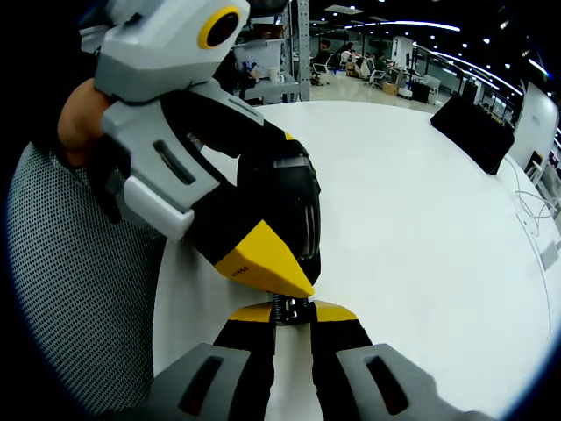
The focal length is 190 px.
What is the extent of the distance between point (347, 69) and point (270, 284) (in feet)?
19.862

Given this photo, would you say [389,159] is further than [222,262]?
Yes

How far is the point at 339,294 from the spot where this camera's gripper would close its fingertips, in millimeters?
35

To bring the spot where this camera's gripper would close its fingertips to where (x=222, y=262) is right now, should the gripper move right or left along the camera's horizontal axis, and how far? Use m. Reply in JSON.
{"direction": "left", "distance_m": 0.032}

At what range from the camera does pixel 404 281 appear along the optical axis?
12.6 centimetres

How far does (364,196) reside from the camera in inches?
7.45

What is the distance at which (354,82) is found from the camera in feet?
12.163

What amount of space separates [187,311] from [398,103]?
165.14 inches

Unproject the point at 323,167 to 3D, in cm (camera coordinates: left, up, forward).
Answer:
(-4.5, 6.1, 22.4)

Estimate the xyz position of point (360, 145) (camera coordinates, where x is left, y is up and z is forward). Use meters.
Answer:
(-0.113, 0.109, 0.259)

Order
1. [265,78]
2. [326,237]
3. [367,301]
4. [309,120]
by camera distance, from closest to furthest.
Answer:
[367,301]
[326,237]
[309,120]
[265,78]

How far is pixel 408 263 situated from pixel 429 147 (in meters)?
0.269

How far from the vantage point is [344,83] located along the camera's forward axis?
3530 millimetres

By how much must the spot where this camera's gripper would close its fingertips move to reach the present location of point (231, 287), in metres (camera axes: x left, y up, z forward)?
(0.048, 0.005, 0.010)

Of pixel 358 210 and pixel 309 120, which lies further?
pixel 309 120

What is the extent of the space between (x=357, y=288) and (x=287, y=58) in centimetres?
151.5

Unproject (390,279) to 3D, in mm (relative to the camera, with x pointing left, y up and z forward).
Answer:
(-84, -52, 129)

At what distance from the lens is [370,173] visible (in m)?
0.214

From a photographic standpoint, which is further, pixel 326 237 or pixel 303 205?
pixel 326 237

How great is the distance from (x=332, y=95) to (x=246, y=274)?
140.95 inches

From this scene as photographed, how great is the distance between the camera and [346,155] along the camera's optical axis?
24.0cm

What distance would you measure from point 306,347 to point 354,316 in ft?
0.159

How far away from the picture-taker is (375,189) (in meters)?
0.195

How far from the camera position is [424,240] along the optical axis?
0.147m

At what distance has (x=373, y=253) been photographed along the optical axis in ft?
0.479

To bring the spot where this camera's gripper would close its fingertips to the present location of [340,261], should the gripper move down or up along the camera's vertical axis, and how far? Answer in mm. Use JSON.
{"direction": "up", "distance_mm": 24}

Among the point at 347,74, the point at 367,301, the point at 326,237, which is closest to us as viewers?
the point at 367,301
